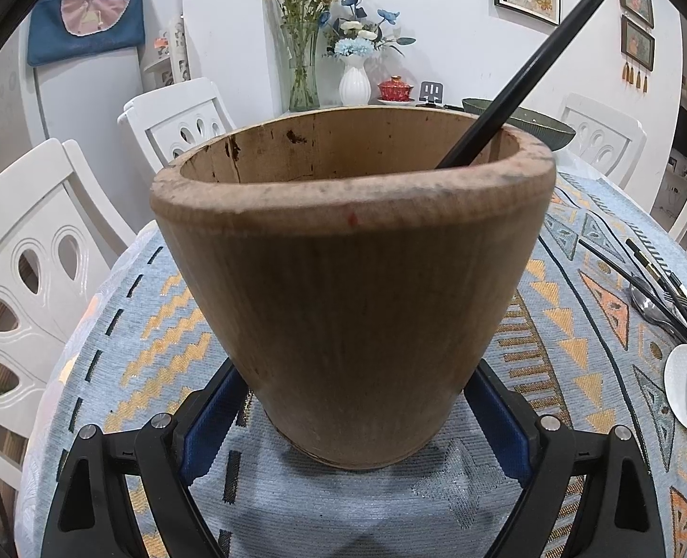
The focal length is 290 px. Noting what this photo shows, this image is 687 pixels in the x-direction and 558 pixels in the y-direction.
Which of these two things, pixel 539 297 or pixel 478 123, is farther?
pixel 539 297

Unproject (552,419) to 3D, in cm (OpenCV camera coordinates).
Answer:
(6.3, 4.2, 6.4)

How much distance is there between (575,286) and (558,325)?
5.6 centimetres

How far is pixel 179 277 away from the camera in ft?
0.692

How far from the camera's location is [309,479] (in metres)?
0.108

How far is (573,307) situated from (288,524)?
8.90 inches

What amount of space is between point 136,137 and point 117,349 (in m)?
0.342

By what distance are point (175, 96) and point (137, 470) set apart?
0.595 m

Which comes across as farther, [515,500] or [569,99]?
[569,99]

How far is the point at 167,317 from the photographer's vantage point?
181 millimetres

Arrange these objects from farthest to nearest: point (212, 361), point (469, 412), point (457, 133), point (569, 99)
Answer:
1. point (569, 99)
2. point (212, 361)
3. point (469, 412)
4. point (457, 133)

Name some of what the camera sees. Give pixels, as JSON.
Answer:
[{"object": "metal spoon", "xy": [649, 306]}]

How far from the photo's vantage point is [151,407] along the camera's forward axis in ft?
0.428

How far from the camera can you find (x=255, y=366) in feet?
0.216

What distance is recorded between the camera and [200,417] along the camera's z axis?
0.074 meters

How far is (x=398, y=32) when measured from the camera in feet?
2.130

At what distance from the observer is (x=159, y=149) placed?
0.379 meters

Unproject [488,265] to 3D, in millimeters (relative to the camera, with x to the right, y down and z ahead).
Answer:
(23, -2, 43)
